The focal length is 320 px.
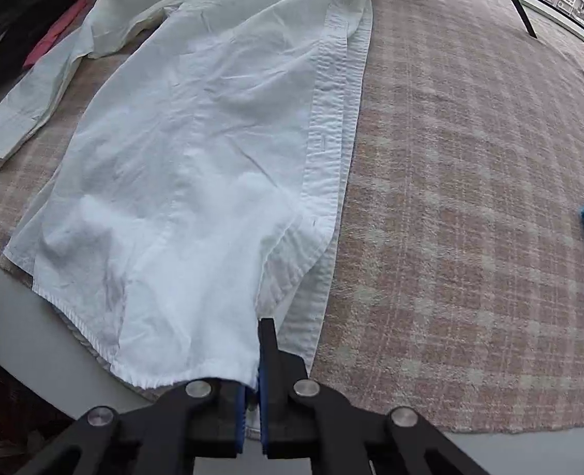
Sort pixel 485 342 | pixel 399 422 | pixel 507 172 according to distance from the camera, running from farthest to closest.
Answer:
pixel 507 172, pixel 485 342, pixel 399 422

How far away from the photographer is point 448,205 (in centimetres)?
21.1

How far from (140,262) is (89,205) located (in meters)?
0.079

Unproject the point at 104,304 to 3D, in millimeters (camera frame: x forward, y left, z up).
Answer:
(173, 117, -43)

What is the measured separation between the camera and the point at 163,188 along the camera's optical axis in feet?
0.641

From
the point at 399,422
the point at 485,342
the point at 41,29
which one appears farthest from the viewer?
the point at 41,29

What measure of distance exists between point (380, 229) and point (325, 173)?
5.2 centimetres

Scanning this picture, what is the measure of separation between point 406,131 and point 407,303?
13.6 cm

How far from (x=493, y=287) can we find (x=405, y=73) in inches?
8.15

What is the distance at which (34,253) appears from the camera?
7.51 inches

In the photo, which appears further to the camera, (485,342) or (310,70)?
(310,70)

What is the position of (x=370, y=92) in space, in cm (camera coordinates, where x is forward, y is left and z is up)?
(25.4, -7.2, 12.6)

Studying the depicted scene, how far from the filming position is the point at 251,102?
0.223 metres

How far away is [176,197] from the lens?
0.190m

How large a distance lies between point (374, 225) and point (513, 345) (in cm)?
13.4

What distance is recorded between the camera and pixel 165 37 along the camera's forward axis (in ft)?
0.802

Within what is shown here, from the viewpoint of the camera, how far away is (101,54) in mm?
293

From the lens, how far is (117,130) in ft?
0.708

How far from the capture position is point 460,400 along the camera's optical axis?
16.1 cm

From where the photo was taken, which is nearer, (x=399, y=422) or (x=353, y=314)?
(x=399, y=422)

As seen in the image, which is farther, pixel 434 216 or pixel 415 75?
pixel 415 75

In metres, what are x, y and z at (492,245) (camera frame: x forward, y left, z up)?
(0.199, -0.147, -0.005)

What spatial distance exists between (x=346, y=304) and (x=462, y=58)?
307 mm
